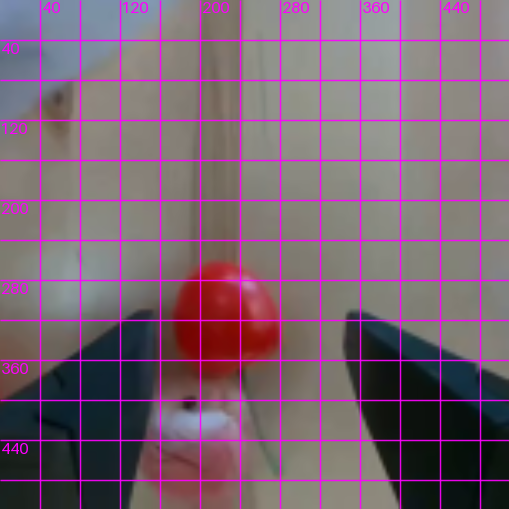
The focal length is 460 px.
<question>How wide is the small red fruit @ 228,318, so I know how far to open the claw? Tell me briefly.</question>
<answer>Something like 2.6cm.</answer>
